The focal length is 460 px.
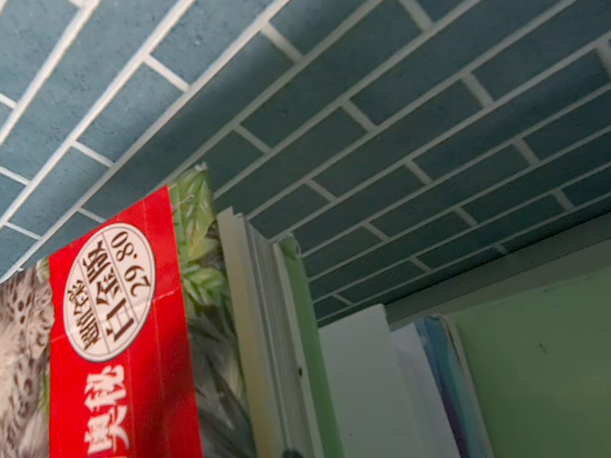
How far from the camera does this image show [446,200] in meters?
0.436

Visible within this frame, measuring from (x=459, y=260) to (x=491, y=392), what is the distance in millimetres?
340

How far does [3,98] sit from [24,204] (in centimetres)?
10.9

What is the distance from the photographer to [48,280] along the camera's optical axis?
132mm

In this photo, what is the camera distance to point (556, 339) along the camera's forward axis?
0.180 m

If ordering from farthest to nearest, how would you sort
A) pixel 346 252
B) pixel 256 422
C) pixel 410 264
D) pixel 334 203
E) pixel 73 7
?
1. pixel 410 264
2. pixel 346 252
3. pixel 334 203
4. pixel 73 7
5. pixel 256 422

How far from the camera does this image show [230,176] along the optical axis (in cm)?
37.1

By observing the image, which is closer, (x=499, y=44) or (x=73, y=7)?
(x=73, y=7)

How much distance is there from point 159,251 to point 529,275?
449 mm

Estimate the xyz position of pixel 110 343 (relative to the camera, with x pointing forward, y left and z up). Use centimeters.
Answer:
(11.1, 5.0, -2.8)

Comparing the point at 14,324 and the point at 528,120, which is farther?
the point at 528,120

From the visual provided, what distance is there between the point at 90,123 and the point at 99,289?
0.738 ft

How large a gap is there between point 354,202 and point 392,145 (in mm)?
63

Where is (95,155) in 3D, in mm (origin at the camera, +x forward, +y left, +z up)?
(327, 161, 53)

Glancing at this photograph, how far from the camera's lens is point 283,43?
291 millimetres

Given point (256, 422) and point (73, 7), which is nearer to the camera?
point (256, 422)

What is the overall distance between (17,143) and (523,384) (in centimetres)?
32.6

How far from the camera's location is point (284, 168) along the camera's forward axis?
374 mm

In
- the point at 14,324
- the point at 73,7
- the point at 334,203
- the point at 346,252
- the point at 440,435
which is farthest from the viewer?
the point at 346,252

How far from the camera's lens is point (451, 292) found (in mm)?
533

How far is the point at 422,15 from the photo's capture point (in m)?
0.297

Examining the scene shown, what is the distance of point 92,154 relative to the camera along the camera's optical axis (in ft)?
1.065

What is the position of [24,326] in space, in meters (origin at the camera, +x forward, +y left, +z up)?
(0.131, 0.089, -0.030)
